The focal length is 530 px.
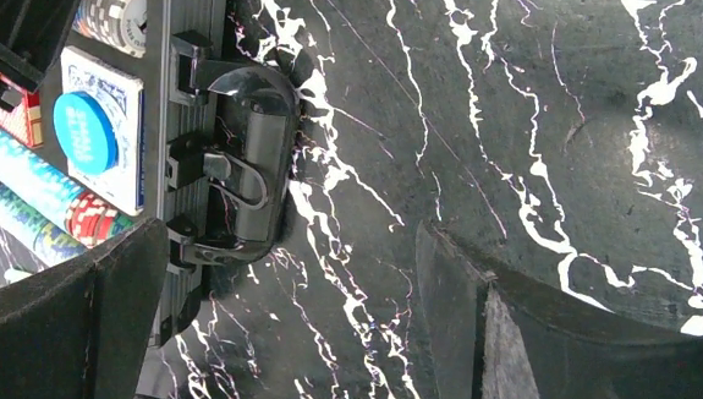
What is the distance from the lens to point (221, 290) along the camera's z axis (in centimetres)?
40.3

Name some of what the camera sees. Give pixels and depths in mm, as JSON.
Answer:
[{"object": "blue round disc", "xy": [88, 132], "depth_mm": 287}]

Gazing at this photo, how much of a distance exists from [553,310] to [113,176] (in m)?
0.29

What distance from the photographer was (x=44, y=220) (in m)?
0.40

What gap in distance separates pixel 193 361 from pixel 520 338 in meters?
0.44

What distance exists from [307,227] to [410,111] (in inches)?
4.17

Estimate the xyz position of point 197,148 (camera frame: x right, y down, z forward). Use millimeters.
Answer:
(-91, -30, 307)

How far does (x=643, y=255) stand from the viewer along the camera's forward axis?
23.3 cm

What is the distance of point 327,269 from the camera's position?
33.6cm

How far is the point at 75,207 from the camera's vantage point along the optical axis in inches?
13.75

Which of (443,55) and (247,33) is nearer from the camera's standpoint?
(443,55)

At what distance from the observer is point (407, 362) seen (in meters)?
0.33

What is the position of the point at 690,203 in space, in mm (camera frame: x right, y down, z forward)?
(133, 1, 217)

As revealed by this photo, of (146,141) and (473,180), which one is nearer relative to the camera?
(473,180)

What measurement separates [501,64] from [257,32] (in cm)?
13.8

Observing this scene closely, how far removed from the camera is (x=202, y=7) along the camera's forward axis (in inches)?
10.53

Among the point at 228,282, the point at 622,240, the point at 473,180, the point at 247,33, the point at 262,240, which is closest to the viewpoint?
the point at 622,240

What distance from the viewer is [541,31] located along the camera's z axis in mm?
219
